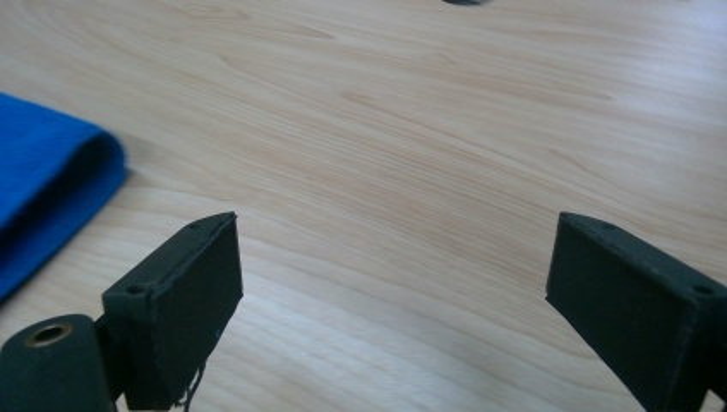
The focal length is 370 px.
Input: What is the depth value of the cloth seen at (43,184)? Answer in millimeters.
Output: 163 millimeters
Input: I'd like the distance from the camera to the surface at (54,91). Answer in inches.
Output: 8.9 inches
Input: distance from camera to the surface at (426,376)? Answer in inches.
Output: 5.0 inches
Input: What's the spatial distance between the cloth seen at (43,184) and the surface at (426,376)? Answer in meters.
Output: 0.179 meters
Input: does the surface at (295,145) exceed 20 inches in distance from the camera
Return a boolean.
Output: false
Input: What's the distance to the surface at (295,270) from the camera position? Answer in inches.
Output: 5.9 inches
